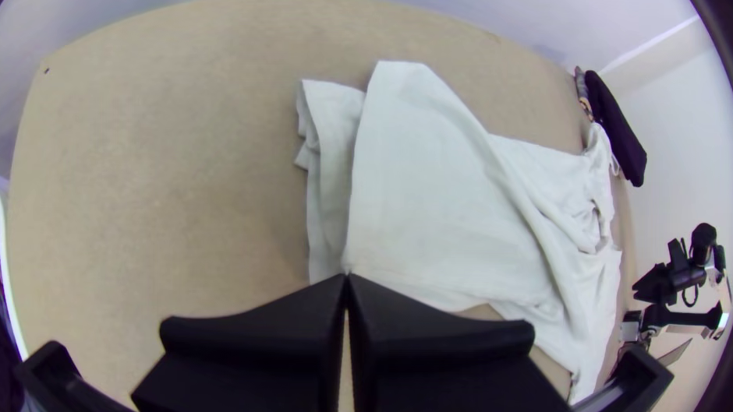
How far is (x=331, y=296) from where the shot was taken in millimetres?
77

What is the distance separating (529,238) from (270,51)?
277 mm

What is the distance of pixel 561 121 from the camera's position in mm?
360

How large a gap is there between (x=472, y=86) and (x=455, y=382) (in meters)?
0.292

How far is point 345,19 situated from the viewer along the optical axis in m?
0.213

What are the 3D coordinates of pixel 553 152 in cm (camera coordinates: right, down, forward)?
(25.9, -7.4, 30.1)

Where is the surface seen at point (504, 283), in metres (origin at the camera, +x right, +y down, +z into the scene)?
(0.122, 0.067, 0.207)

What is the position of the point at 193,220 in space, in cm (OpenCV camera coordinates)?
(-10.0, 0.8, 13.3)

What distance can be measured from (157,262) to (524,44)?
78.4 centimetres

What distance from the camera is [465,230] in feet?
0.644

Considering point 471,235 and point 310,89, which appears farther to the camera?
point 471,235

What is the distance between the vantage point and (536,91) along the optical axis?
341 millimetres

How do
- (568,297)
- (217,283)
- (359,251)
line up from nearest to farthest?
1. (217,283)
2. (359,251)
3. (568,297)

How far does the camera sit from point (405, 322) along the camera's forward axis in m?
0.057

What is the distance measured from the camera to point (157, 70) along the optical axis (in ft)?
0.446

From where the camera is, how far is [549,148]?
299mm

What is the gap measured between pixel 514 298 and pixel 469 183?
0.366 feet

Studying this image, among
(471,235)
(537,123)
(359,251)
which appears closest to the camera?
(359,251)

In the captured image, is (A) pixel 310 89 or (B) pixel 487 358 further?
(A) pixel 310 89

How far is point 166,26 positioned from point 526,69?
0.490m

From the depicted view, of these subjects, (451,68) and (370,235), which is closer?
(370,235)

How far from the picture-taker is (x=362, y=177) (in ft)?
0.568

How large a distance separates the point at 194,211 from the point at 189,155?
37mm
